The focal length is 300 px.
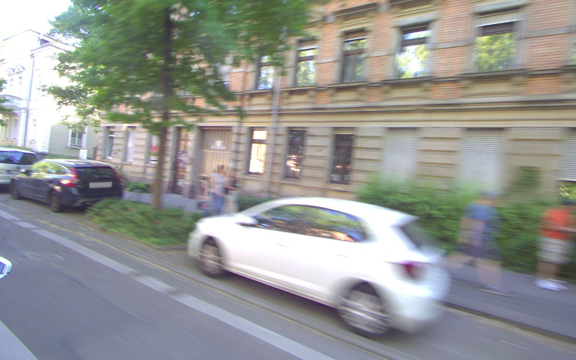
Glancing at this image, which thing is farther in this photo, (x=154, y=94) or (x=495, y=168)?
(x=495, y=168)

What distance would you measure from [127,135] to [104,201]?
12.0 metres

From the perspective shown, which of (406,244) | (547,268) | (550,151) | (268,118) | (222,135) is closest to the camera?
(406,244)

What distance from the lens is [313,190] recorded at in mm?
11363

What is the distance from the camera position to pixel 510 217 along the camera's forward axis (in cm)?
693

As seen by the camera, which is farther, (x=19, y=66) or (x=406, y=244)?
(x=19, y=66)

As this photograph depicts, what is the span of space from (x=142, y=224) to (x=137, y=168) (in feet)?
40.5

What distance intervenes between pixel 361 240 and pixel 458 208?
206 inches

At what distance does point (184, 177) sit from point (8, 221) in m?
8.87

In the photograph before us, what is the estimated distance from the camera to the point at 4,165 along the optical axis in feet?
35.0

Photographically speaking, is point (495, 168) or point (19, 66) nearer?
point (495, 168)

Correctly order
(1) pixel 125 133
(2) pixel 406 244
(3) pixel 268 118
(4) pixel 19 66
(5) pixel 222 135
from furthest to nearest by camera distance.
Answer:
(4) pixel 19 66, (1) pixel 125 133, (5) pixel 222 135, (3) pixel 268 118, (2) pixel 406 244

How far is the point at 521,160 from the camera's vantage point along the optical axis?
8052 millimetres

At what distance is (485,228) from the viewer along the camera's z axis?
5287 mm

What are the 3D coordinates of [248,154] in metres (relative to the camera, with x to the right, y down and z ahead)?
(-1.83, -1.45, 13.34)

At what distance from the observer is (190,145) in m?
14.8

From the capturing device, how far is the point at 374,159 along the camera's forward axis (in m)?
10.2

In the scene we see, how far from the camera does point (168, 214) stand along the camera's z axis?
7156mm

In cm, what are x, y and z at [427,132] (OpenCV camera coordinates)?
(435, -168, 932)

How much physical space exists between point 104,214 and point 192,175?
300 inches

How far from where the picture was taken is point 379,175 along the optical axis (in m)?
8.81

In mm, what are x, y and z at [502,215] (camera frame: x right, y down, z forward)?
(5138, 638, 7126)

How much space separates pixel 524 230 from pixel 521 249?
16.5 inches
